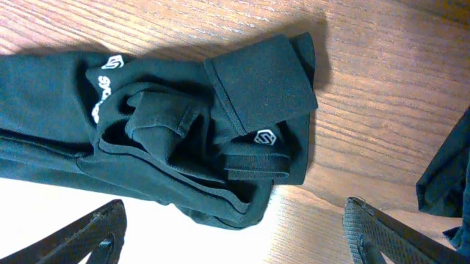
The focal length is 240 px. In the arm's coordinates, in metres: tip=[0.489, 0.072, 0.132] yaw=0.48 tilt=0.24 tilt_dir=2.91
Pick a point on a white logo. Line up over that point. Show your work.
White logo: at (265, 138)
Going straight down, the gripper lands at: (259, 135)
Error right in the picture ≈ 0.006 m
Error up in the picture ≈ -0.002 m
Picture right, in the arm's axes = (cos(yaw), sin(yaw)) = (cos(0.48), sin(0.48)) = (0.887, 0.462)
Picture up, in the arm's axes = (-sin(yaw), cos(yaw)) = (-0.462, 0.887)
Move = error right · picture right + error up · picture up = 0.006 · (0.887, 0.462) + (-0.002) · (-0.462, 0.887) = (0.006, 0.001) m
New position = tip + move = (0.489, 0.072) + (0.006, 0.001) = (0.495, 0.073) m
Distance to move = √(0.006² + 0.001²) = 0.006 m
Lined up before moving (within 0.02 m)? 0.006 < 0.02, so yes
